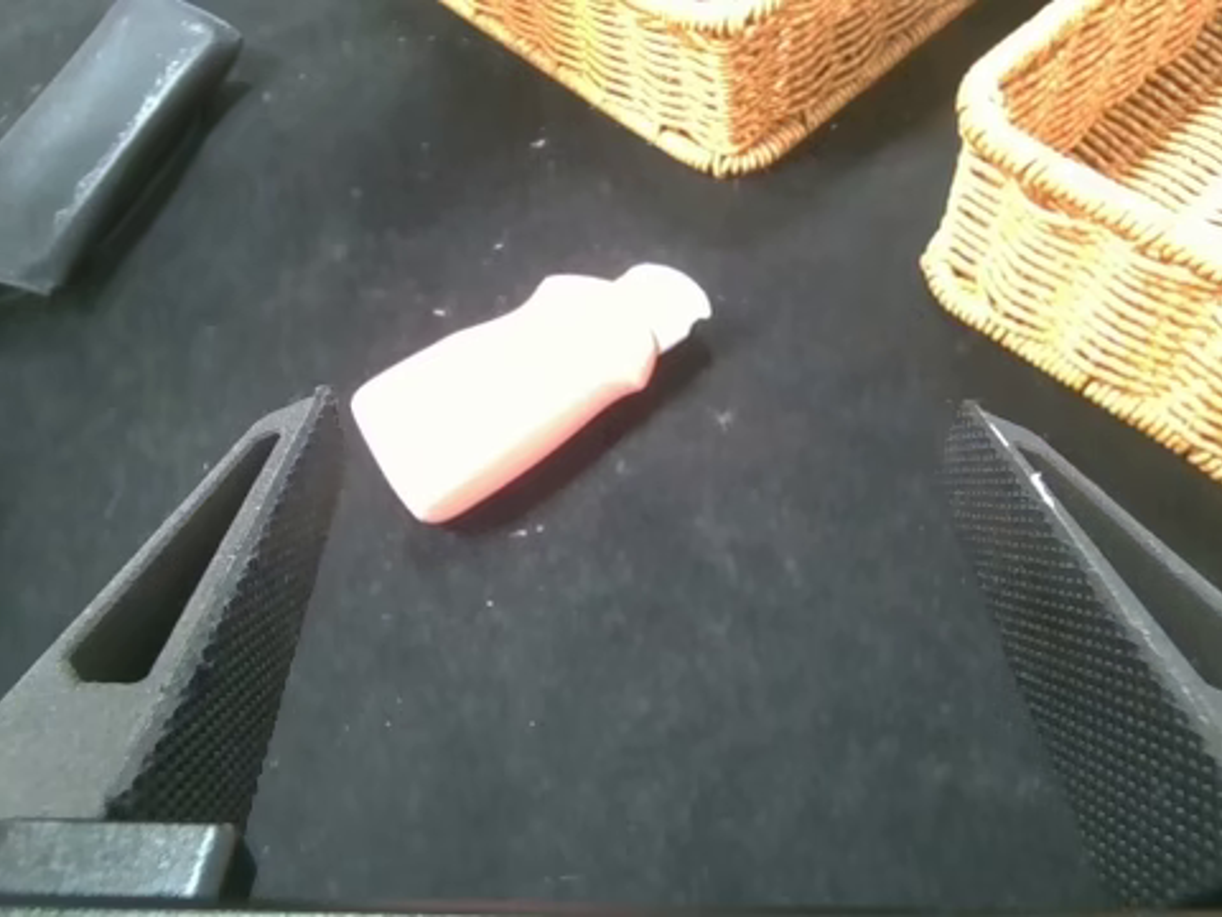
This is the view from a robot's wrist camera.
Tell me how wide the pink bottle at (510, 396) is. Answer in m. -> 0.045 m
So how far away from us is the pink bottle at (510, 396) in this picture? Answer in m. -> 0.255 m
